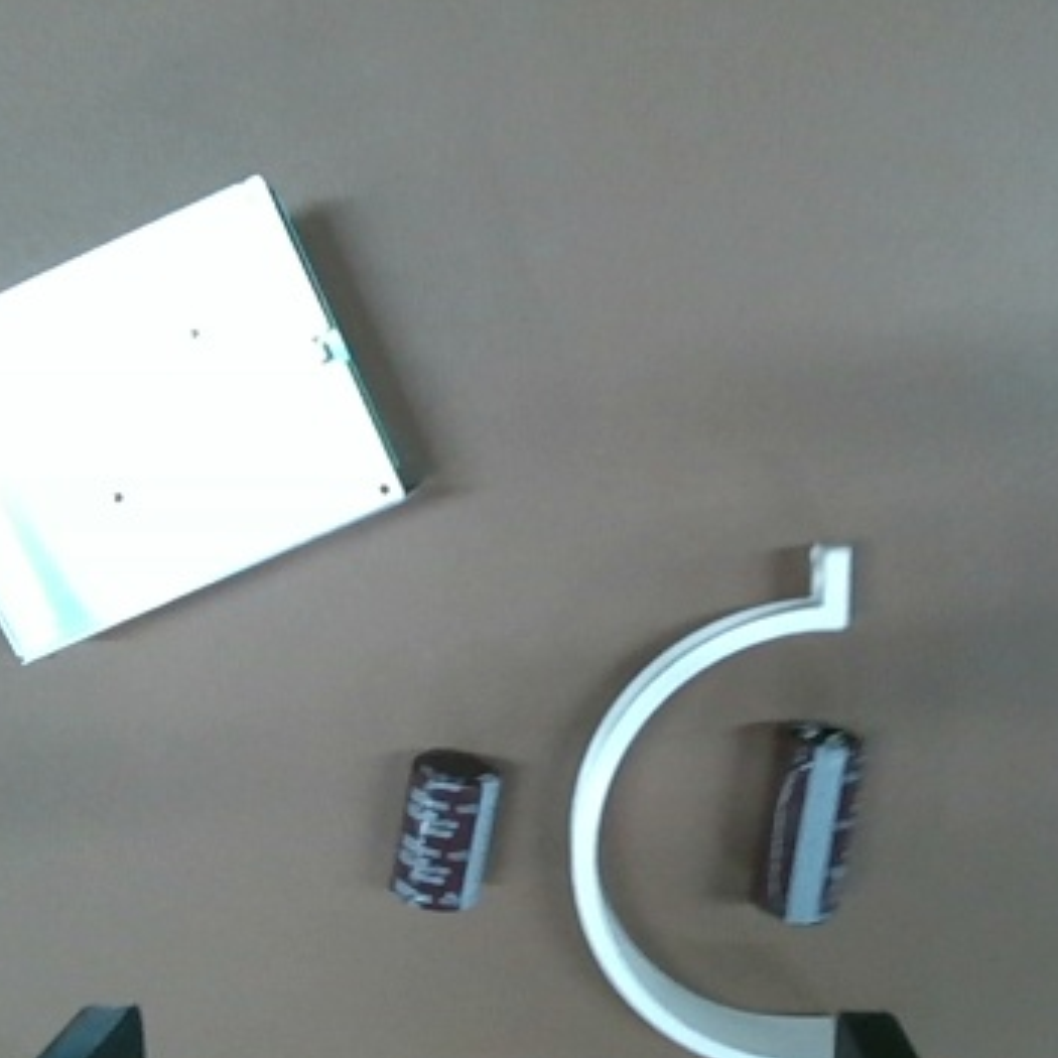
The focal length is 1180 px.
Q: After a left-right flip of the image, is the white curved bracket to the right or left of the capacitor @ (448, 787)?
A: left
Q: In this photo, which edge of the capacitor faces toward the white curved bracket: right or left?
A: right
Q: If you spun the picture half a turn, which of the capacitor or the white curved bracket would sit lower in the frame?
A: the capacitor
